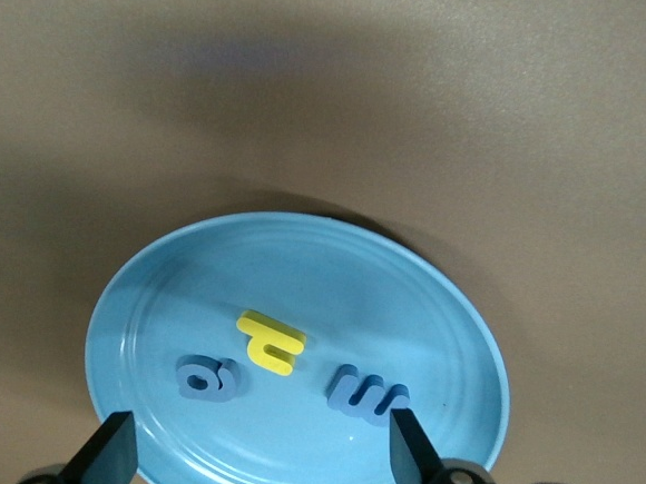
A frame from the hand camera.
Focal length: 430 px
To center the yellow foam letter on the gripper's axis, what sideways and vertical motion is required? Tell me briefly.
Go 4 mm to the right and 16 mm up.
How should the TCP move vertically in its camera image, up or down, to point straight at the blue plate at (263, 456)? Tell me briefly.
Camera frame says down.
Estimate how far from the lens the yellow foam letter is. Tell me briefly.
201 mm, roughly.
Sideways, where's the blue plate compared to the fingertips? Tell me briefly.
Just about 5 mm to the left.
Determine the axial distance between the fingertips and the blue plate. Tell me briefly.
Something like 72 mm.
